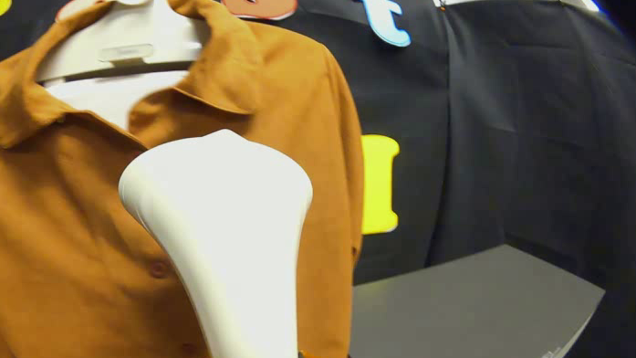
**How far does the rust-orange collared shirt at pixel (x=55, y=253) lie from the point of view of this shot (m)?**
0.158 m

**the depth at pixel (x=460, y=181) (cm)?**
101.3 cm

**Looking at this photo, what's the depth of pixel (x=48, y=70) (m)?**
0.161 m

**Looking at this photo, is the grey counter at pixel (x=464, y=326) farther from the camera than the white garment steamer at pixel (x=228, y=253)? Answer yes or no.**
Yes

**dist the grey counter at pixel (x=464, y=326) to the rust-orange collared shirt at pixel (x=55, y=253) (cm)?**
46.7 cm

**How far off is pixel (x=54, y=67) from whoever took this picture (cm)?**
16.3 cm

